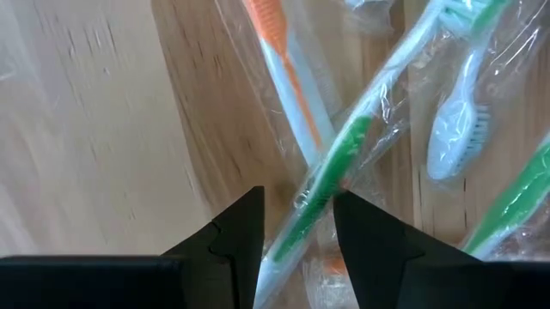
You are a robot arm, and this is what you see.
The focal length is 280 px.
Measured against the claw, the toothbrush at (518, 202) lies right.
